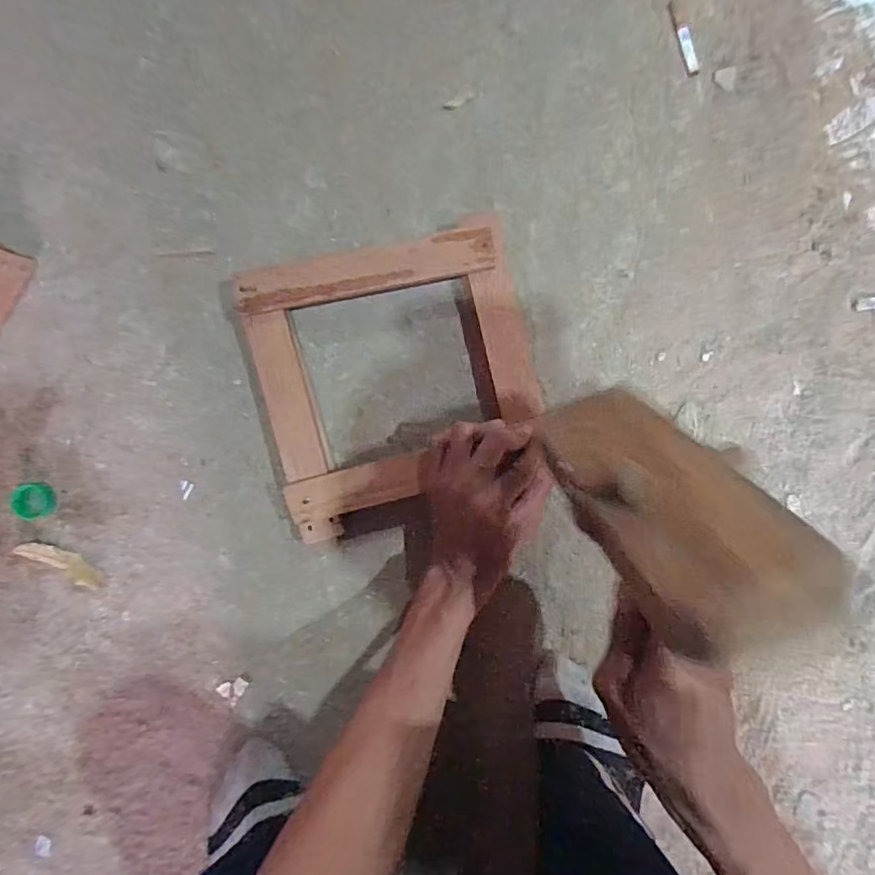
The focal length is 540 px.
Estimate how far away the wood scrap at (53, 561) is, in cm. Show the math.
Endpoints: (18, 545), (101, 585)
True size ≈ 8.3 cm
Size in the image = √((101 − 18)² + (585 − 545)²) = 92 px
Depth = focal length × true size / size in the image = 540 × 8.3 / 92 = 48.7 cm
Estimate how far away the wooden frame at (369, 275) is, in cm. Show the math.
Endpoints: (264, 268), (332, 541)
True size ≈ 23.4 cm
Size in the image = √((332 − 264)² + (541 − 268)²) = 281 px
Depth = focal length × true size / size in the image = 540 × 23.4 / 281 = 45.0 cm
